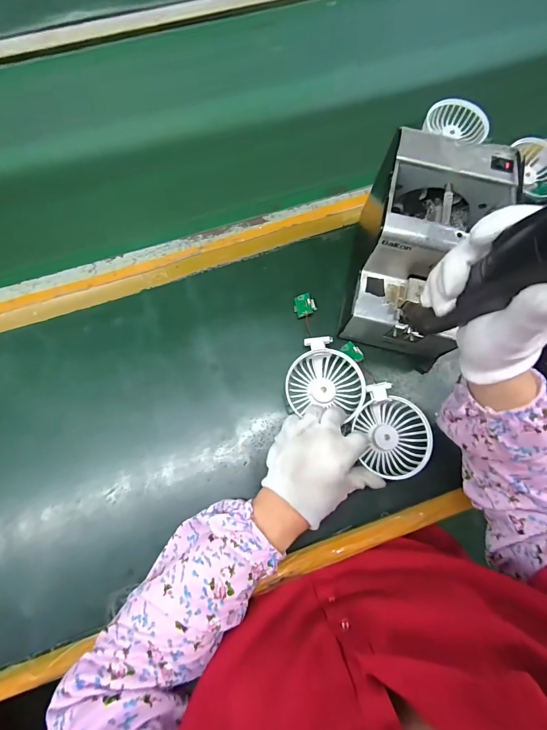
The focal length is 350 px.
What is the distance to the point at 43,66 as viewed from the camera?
1.764 feet

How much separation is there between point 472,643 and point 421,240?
1.007 feet

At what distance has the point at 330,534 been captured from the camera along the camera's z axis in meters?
0.393

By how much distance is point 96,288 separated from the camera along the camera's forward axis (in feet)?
1.488

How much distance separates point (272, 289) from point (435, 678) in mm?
388

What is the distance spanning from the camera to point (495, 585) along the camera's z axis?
26.9 cm

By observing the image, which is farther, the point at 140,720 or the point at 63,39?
the point at 63,39

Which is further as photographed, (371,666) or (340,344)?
(340,344)

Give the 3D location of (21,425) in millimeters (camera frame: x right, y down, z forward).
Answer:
(-302, 73, 420)

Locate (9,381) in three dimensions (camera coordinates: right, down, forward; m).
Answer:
(-0.326, 0.021, 0.433)

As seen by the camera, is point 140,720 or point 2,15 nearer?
point 140,720

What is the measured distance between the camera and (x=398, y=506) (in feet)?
1.294

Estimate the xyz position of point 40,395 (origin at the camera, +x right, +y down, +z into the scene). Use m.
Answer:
(-0.286, 0.038, 0.430)

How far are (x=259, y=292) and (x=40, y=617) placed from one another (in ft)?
1.395

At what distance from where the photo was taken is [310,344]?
41.8 centimetres

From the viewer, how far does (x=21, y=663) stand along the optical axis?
1.126 feet

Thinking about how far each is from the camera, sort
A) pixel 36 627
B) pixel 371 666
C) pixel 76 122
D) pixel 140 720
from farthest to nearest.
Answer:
1. pixel 76 122
2. pixel 36 627
3. pixel 140 720
4. pixel 371 666

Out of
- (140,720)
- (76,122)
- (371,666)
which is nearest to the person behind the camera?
(371,666)

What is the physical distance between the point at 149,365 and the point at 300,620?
31.7cm

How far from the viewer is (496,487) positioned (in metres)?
0.321

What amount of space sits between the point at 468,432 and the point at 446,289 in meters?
0.145

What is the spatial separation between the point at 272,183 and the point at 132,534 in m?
0.517

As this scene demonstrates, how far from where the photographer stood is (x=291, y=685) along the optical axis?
25.4cm
